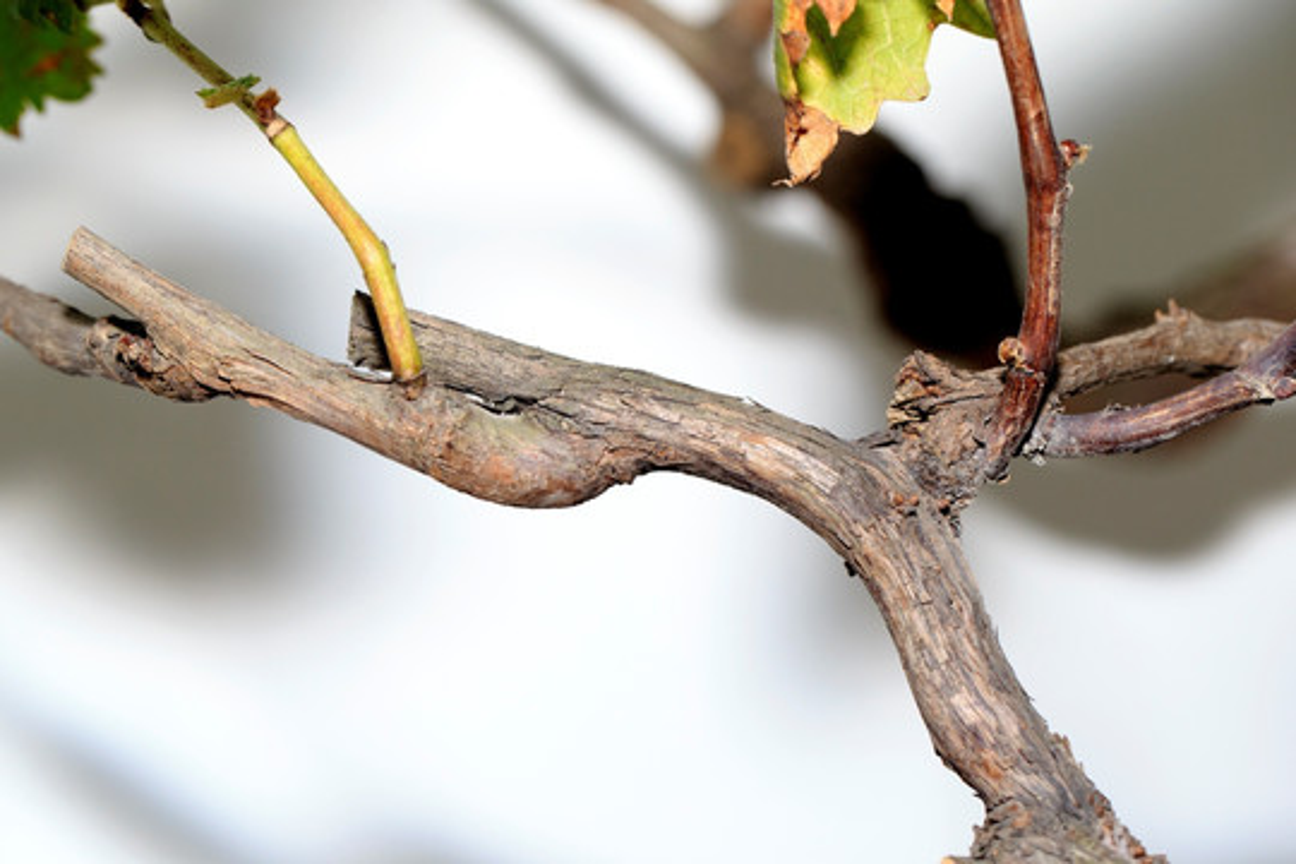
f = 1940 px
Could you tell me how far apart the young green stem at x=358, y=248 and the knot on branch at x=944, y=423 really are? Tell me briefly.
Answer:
About 144 mm, straight-line.
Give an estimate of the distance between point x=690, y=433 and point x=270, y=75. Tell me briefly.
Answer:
Straight line: 226 mm.
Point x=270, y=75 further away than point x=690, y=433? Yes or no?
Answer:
yes
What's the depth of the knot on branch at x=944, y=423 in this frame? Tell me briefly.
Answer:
Somewhere near 460 mm.
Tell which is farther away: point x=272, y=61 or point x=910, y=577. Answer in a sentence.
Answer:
My answer is point x=272, y=61.
